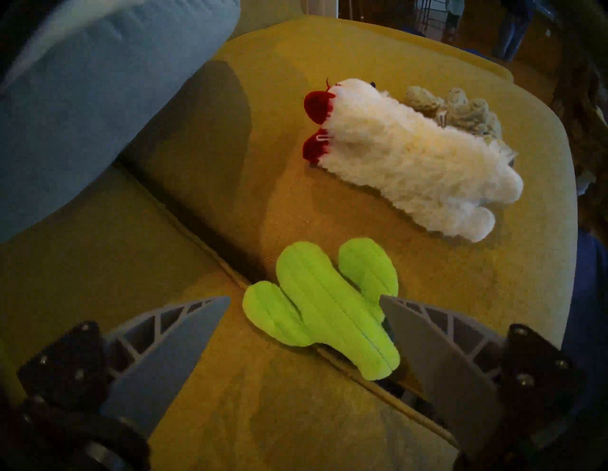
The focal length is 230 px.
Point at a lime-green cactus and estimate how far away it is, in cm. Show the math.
Pixel: (315, 306)
Endpoints: (315, 342), (360, 238)
Span in the image = √((360 − 315)² + (342 − 238)²) = 113 px
True span ≈ 7.5 cm
Depth = focal length × true span ÷ span in the image = 230 × 7.5 ÷ 113 = 15.3 cm
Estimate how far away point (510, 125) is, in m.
0.241
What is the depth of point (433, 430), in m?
0.129
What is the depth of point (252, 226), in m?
0.199
